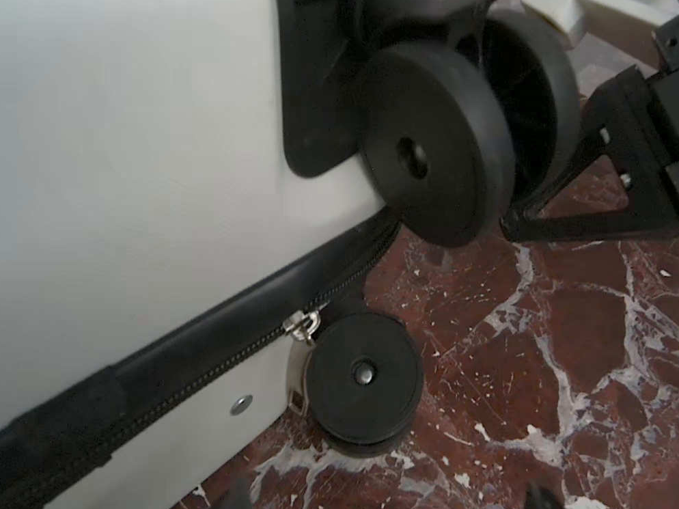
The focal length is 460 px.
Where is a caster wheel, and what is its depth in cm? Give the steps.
Location: (363, 363)
Edges: (305, 384), (422, 384)
Apparent span = 422 - 305 = 117 px
Real span ≈ 5.5 cm
Distance from the camera = focal length · real span / apparent span = 460 · 5.5 / 117 = 21.6 cm
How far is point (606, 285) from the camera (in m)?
0.34
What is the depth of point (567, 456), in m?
0.25
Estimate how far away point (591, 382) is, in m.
0.29
